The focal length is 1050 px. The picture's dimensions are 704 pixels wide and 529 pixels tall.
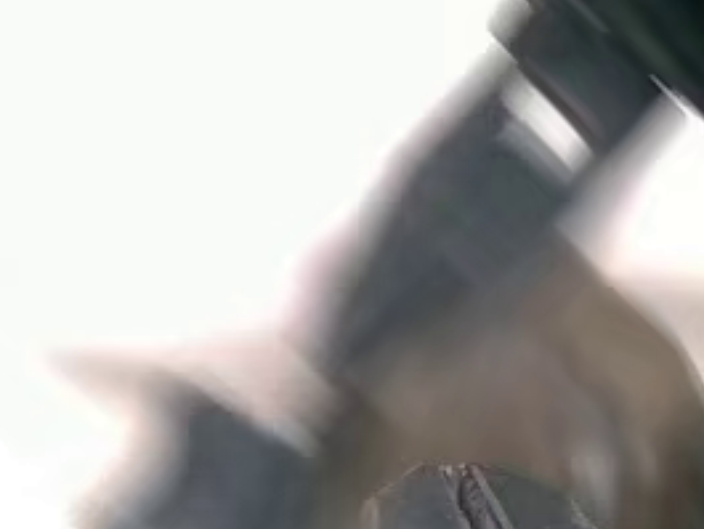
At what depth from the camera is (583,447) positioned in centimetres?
22.6

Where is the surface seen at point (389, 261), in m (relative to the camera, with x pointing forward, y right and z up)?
(0.199, 0.007, 0.000)

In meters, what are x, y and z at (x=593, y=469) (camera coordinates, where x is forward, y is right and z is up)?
(0.223, 0.052, -0.044)

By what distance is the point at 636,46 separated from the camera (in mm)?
177

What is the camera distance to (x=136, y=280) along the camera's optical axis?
0.789 feet

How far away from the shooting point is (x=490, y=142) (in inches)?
7.41

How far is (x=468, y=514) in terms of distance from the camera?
3.02 inches

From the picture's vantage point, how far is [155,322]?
0.229 m

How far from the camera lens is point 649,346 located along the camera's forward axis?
0.259m

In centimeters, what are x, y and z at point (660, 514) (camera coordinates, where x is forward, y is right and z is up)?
(22.0, 6.6, -5.4)

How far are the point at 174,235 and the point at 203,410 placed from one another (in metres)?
0.079

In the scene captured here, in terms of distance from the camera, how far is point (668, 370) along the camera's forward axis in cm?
25.3

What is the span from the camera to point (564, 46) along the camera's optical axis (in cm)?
18.2
